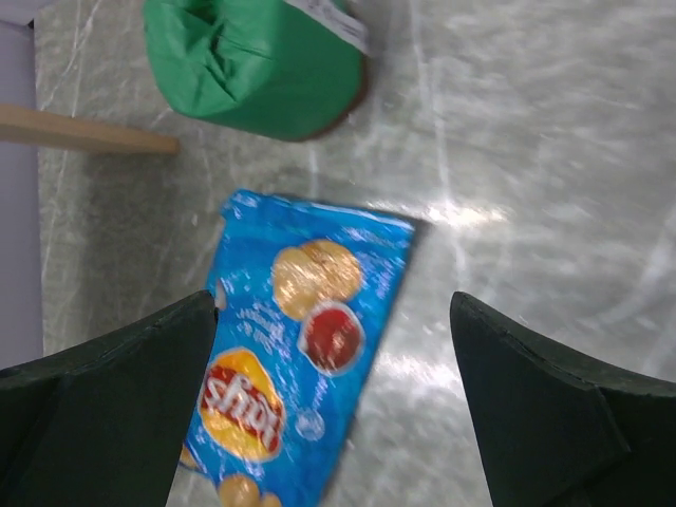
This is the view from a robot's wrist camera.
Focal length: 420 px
Q: Point (255, 204) is less than 17 cm from camera, true? Answer yes or no.
A: No.
Q: Is point (375, 321) farther from the camera than point (660, 326)? Answer yes or no.
A: Yes.
Q: Between point (631, 216) and point (45, 329), how far is it, in cm? Round it. Reply in plain English.
A: Somewhere around 70 cm.
